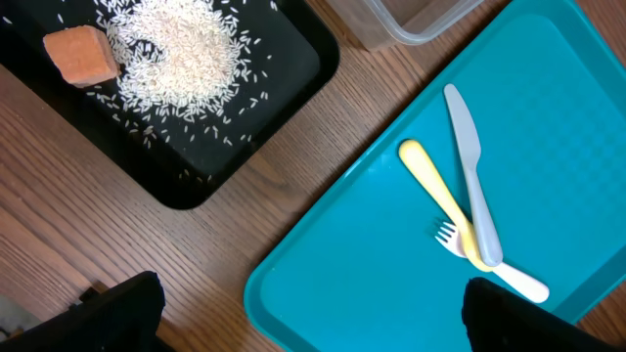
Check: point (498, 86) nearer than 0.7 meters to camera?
Yes.

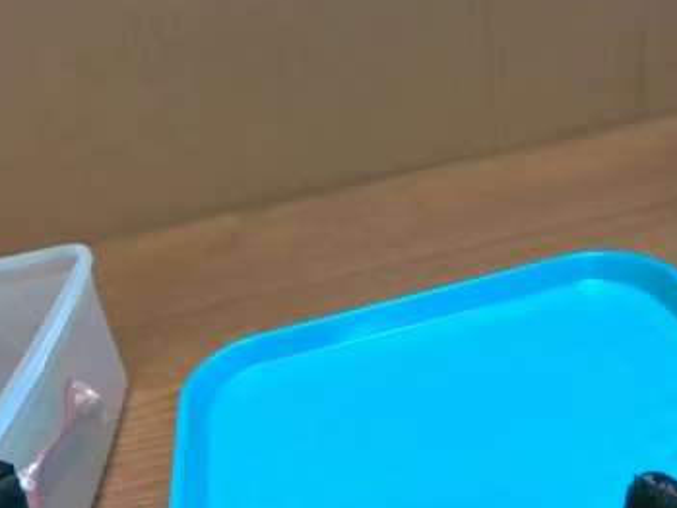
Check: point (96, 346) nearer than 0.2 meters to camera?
No.

